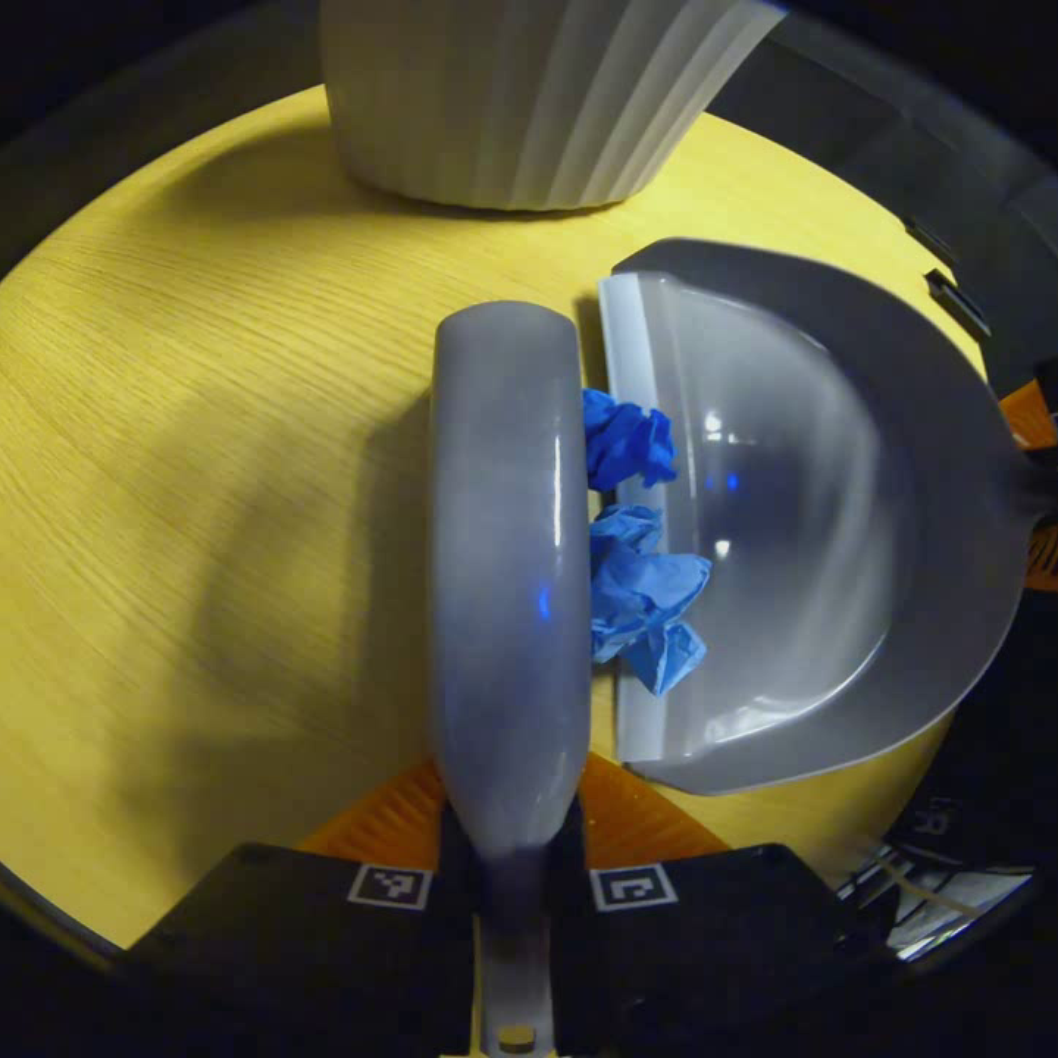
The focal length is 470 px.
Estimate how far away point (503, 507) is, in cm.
10.7
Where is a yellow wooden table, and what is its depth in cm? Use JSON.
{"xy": [163, 500], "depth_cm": 14.0}
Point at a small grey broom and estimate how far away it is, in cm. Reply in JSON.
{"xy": [510, 557], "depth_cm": 10.5}
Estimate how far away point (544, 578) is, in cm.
10.6
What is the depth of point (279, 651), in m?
0.142
